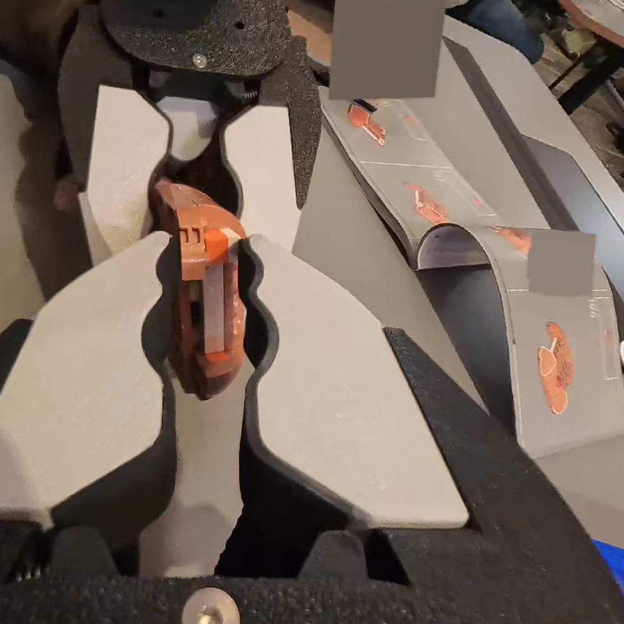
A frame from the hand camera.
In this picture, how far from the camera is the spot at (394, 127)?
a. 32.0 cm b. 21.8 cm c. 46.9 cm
c. 46.9 cm
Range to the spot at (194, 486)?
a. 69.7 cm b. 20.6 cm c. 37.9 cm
b. 20.6 cm
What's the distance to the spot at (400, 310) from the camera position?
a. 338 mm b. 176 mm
a. 338 mm
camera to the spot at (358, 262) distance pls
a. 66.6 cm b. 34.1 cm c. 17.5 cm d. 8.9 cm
b. 34.1 cm
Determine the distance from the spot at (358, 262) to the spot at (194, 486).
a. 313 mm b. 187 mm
b. 187 mm
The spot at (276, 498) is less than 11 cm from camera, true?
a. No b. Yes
b. Yes
